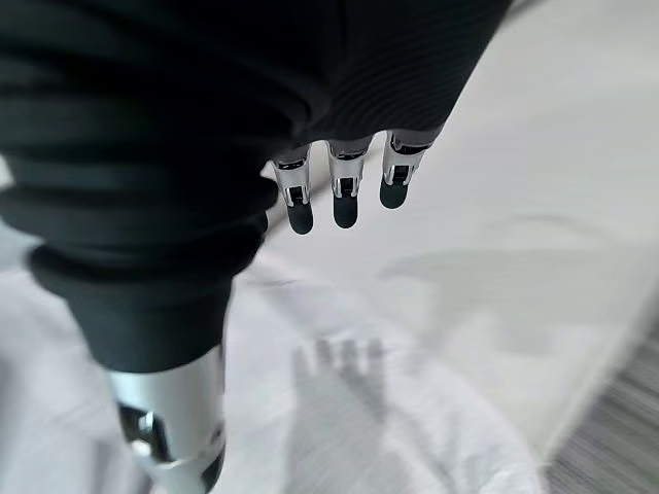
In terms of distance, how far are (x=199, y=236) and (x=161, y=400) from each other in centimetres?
3.4

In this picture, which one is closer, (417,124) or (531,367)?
(417,124)

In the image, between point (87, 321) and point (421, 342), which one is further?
point (421, 342)

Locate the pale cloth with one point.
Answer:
(340,432)

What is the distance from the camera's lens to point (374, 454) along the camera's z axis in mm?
238

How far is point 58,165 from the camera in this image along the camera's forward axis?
44 millimetres

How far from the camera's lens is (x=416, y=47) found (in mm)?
63

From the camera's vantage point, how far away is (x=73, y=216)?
4.6 cm

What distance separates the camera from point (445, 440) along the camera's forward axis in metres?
0.24

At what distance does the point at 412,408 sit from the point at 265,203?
0.779ft

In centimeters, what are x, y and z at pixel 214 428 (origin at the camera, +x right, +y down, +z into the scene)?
(-2.3, 3.9, 7.6)

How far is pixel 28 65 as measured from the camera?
38 millimetres

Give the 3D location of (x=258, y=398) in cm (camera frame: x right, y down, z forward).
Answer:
(-4.3, 10.7, 25.7)

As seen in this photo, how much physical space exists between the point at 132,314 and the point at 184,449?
0.116ft

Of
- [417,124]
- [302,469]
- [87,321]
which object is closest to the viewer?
[87,321]

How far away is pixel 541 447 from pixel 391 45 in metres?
0.29

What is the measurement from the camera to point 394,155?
0.13m

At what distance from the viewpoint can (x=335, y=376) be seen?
0.857 feet
